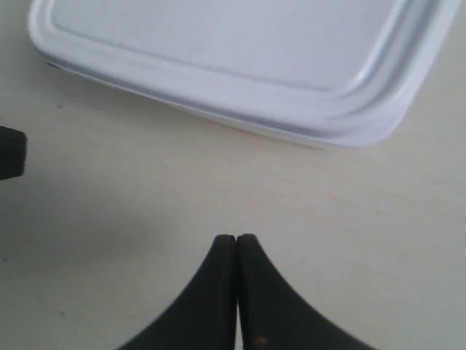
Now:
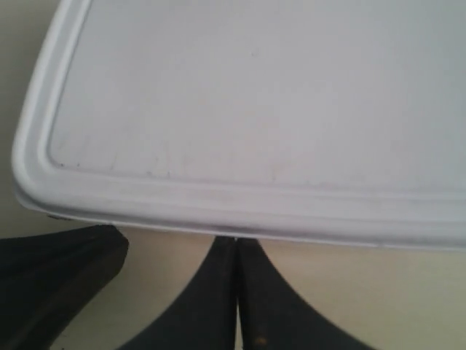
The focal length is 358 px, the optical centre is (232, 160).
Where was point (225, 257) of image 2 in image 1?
on the gripper
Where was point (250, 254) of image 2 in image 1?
on the gripper
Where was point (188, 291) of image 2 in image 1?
on the gripper
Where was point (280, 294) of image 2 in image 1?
on the gripper
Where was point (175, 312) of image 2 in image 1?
on the gripper
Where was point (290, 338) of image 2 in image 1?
on the gripper
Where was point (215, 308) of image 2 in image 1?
on the gripper
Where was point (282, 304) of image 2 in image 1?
on the gripper
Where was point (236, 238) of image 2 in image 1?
on the gripper
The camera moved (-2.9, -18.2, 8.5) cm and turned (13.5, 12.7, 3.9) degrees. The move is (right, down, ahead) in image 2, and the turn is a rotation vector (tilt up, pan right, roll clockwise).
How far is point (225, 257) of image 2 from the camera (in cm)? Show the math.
Match in image 1: it moves with the camera, so can't triangulate
Depth by eye ~ 9.9 cm
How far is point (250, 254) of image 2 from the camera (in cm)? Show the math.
Match in image 1: it moves with the camera, so can't triangulate
Depth by eye ~ 10.1 cm
